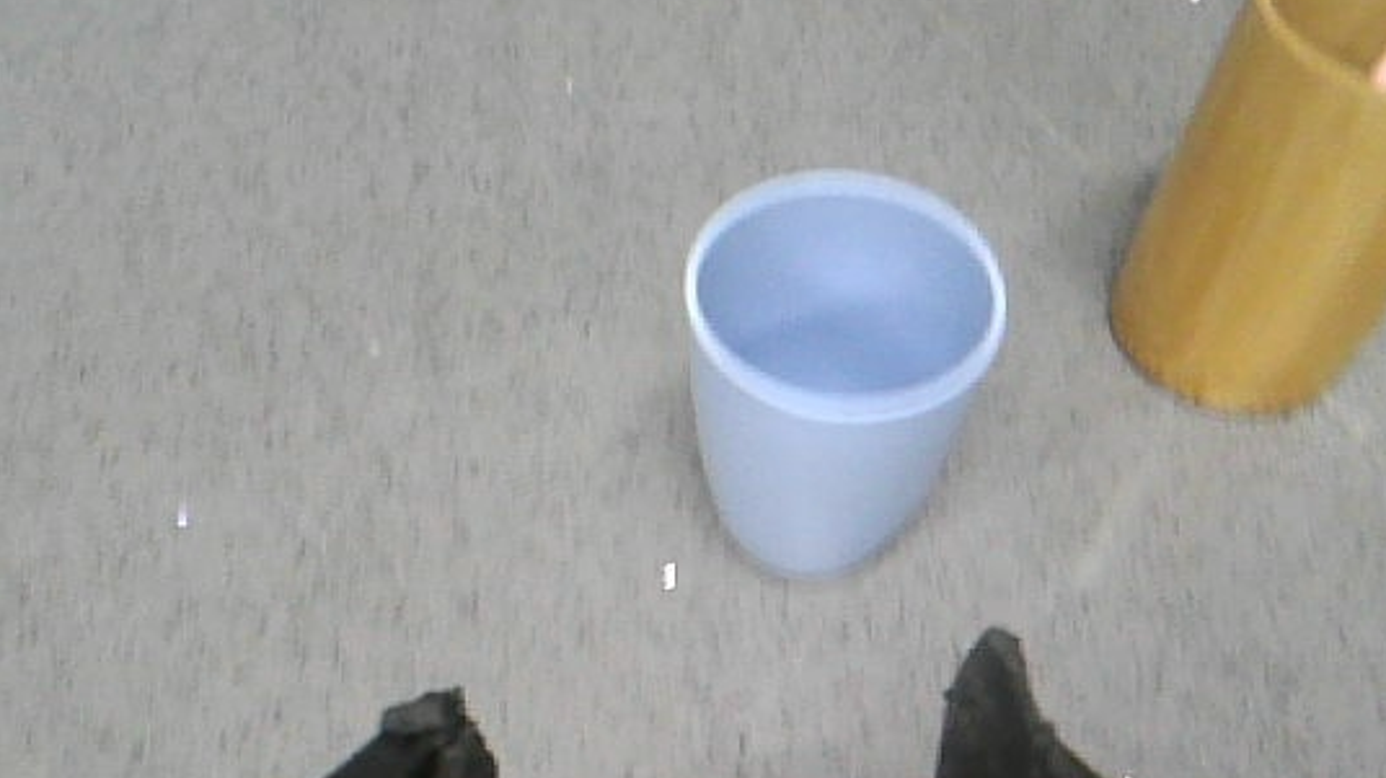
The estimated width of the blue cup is 72 millimeters.
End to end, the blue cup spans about 110 millimeters.
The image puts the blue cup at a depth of 351 millimeters.
